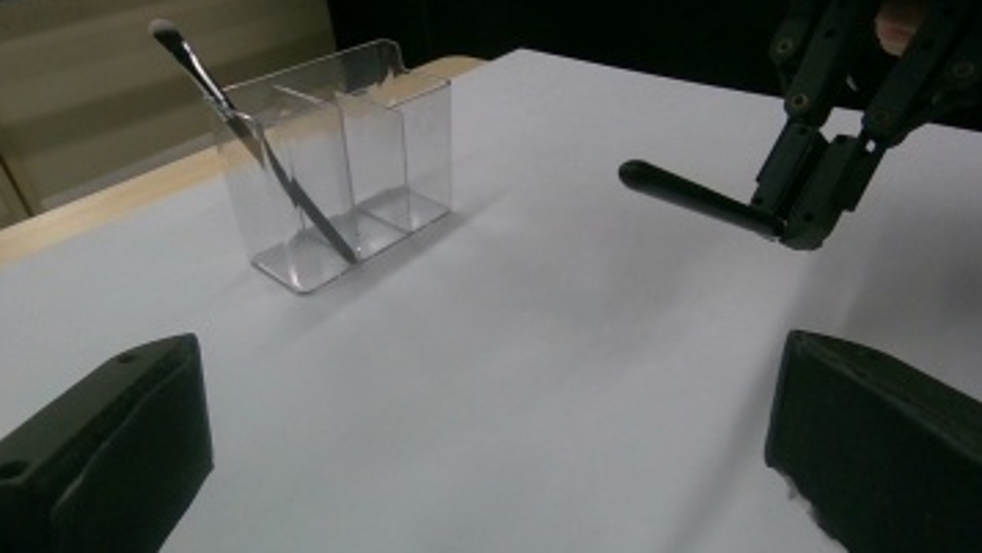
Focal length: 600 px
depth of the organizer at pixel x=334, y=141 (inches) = 11.8
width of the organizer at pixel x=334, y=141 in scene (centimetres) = 13.1
